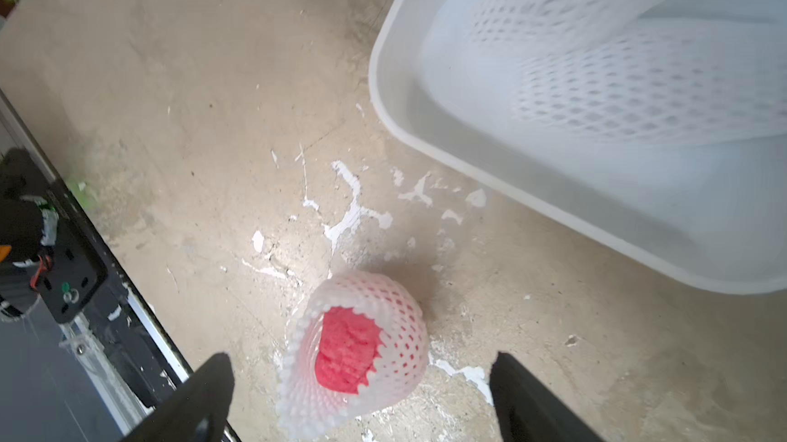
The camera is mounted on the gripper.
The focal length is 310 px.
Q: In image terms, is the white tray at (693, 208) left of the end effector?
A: no
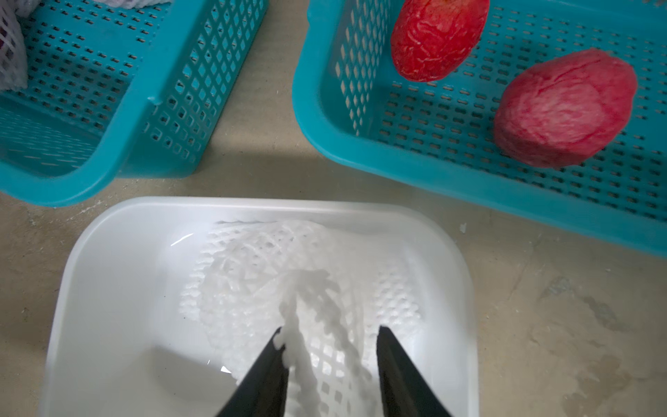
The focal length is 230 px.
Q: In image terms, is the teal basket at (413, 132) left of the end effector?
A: no
